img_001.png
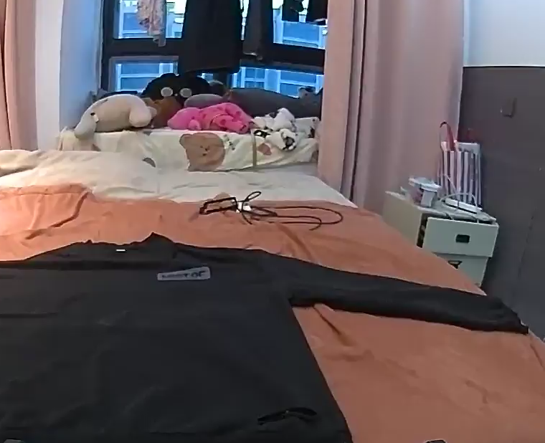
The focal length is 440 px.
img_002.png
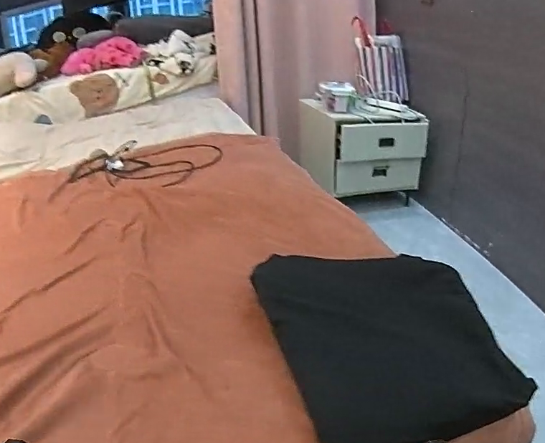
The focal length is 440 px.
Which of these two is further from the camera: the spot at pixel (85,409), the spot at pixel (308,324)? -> The spot at pixel (308,324)
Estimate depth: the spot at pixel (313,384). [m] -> 0.37 metres
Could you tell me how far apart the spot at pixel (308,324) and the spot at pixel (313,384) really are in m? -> 0.07 metres
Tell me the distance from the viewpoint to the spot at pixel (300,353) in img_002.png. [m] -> 0.40 metres
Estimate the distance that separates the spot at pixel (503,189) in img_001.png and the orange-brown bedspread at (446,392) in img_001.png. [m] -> 1.61 metres
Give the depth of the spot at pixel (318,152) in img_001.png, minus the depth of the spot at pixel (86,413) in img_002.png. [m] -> 1.70 metres
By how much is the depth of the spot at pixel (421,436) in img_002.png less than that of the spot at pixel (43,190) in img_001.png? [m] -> 0.87 metres
